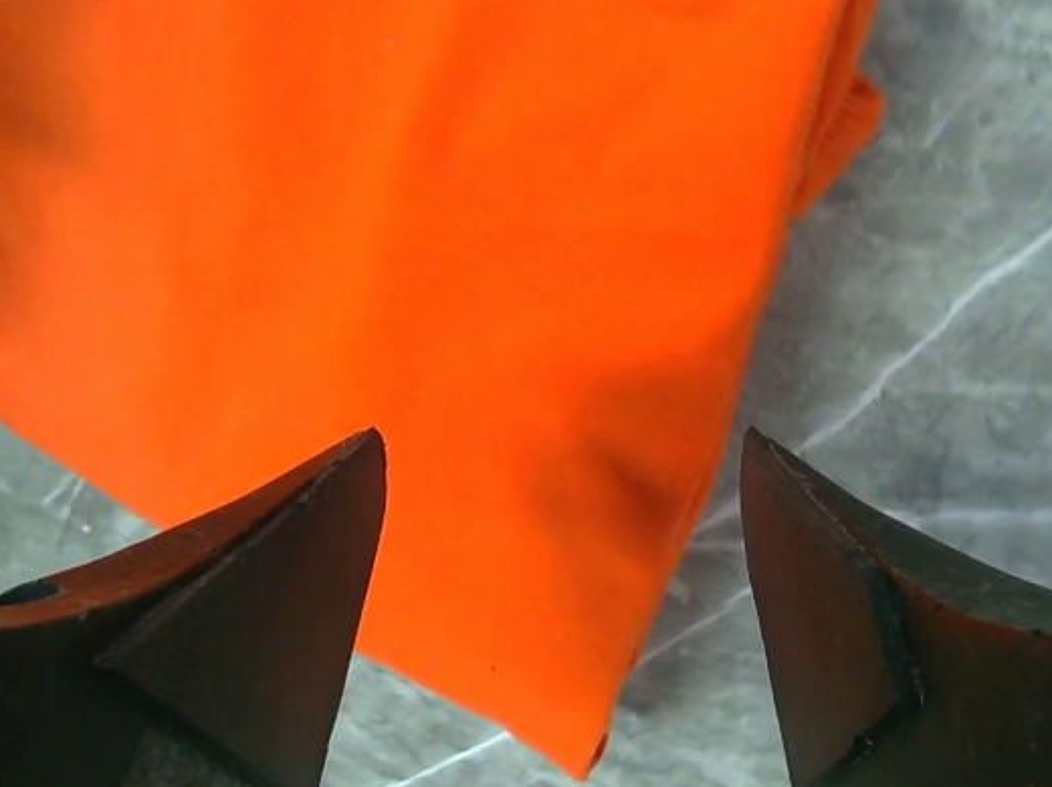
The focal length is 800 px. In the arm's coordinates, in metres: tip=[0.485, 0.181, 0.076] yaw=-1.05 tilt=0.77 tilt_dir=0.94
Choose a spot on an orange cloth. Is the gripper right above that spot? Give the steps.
Orange cloth: at (439, 160)
Going straight down, the gripper lands at: (605, 418)
Error right in the image: about -0.041 m
Error up in the image: about 0.056 m
Image right, in the arm's axes = (cos(yaw), sin(yaw)) = (cos(-1.05), sin(-1.05)) = (0.498, -0.867)
Image up, in the arm's axes = (-sin(yaw), cos(yaw)) = (0.867, 0.498)
Move = error right * image right + error up * image up = -0.041 * (0.498, -0.867) + 0.056 * (0.867, 0.498) = (0.028, 0.063) m
Goal = tip + move = (0.485, 0.181) + (0.028, 0.063) = (0.513, 0.244) m
Distance to move = sqrt(0.028^2 + 0.063^2) = 0.069 m
Lined up (within 0.02 m)? 0.069 >= 0.02, so no
